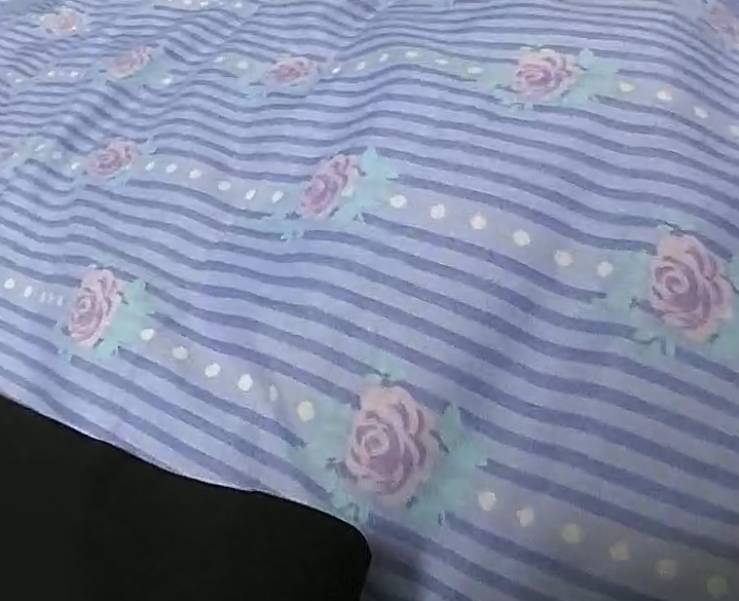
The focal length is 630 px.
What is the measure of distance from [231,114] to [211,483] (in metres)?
0.12

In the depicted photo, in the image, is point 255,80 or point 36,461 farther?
point 255,80

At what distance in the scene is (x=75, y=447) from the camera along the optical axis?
0.13m

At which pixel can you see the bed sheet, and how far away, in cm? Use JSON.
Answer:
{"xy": [616, 218], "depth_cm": 12.3}

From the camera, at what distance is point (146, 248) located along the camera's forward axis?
0.16m

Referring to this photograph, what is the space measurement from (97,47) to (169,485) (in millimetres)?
234

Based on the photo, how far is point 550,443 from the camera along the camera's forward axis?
0.10 m

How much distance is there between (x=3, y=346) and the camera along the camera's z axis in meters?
0.16

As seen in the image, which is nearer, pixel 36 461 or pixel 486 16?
pixel 36 461

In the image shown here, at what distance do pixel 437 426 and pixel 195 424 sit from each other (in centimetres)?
5.1

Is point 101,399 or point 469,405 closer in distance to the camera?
point 469,405

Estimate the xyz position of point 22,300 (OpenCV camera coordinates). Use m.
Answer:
(-0.104, -0.004, 0.172)

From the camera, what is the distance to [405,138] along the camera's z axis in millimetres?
153

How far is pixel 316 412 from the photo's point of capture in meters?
0.12

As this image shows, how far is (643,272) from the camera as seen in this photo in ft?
0.38

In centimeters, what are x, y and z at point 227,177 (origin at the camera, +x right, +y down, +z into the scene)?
(-3.7, -3.5, 16.9)

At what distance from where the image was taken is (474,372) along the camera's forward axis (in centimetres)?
11.4

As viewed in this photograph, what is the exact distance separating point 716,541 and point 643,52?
121 mm
